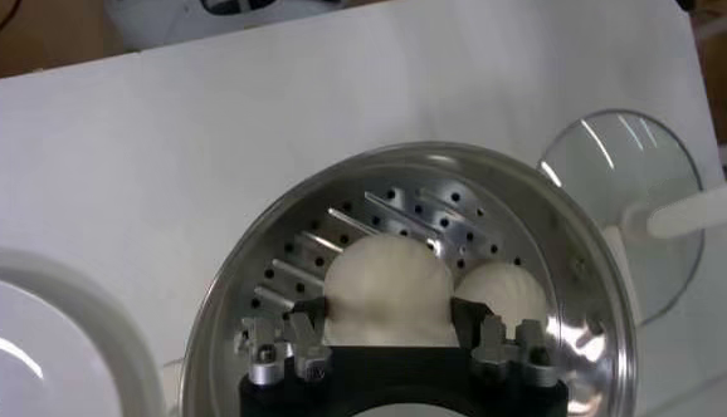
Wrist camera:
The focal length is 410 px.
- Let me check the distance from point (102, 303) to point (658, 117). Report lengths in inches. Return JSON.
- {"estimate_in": 28.3}
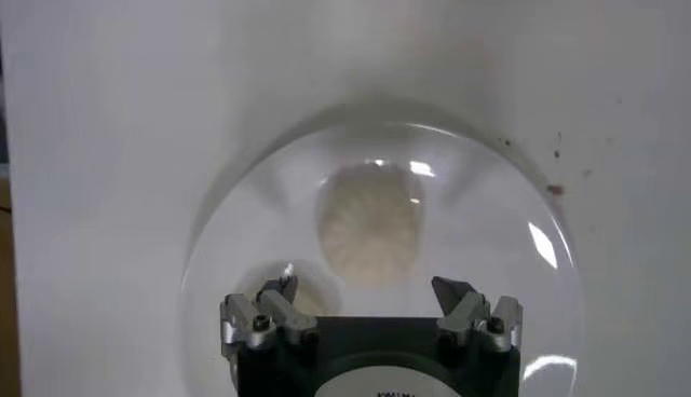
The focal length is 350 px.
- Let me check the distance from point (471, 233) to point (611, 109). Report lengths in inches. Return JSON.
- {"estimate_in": 6.3}
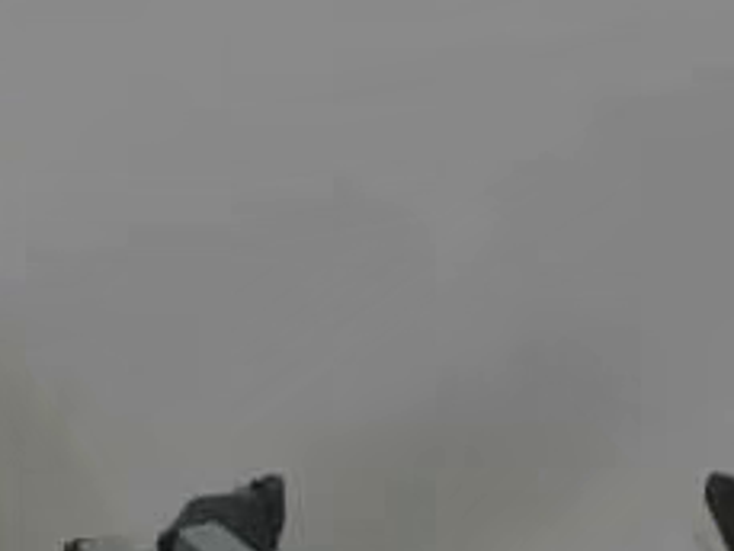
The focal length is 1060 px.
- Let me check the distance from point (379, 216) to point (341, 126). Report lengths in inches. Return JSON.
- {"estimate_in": 2.3}
